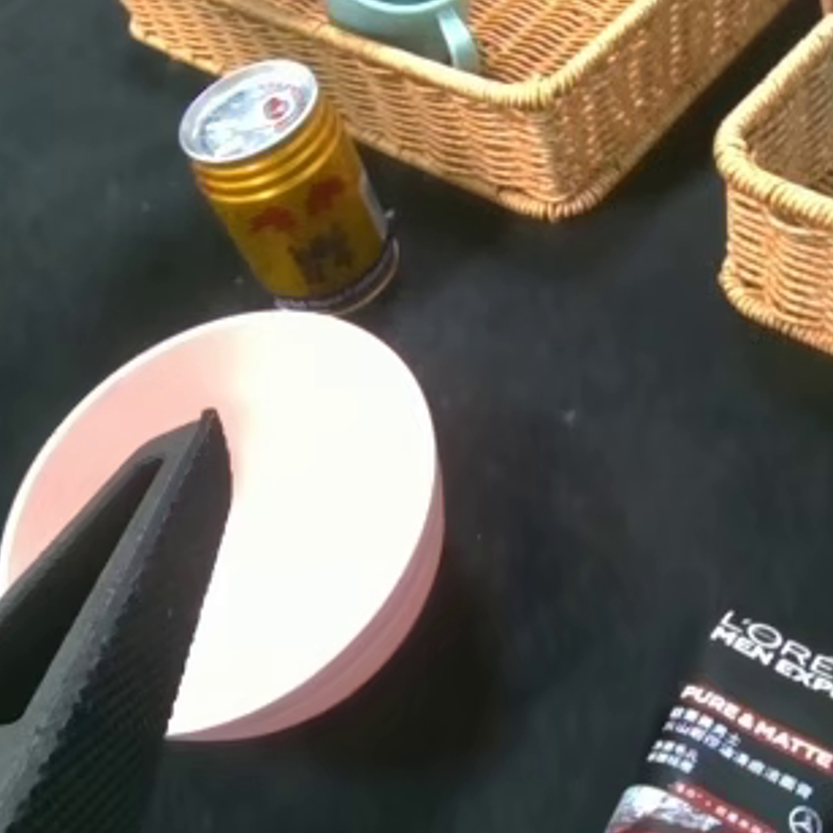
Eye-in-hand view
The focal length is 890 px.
* **the gold can at pixel [280, 175] width (real) (mm):** 61
* **farther from viewpoint the gold can at pixel [280, 175] vs the tube at pixel [793, 733]:** gold can
* **approx. length of the gold can at pixel [280, 175] (mm):** 106
